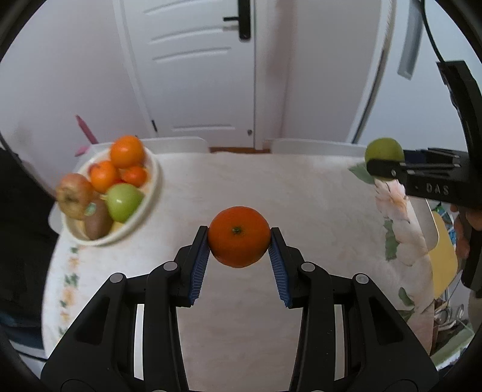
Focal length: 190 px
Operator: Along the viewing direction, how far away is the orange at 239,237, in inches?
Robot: ~3.8in
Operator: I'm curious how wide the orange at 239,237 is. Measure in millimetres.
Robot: ~36mm
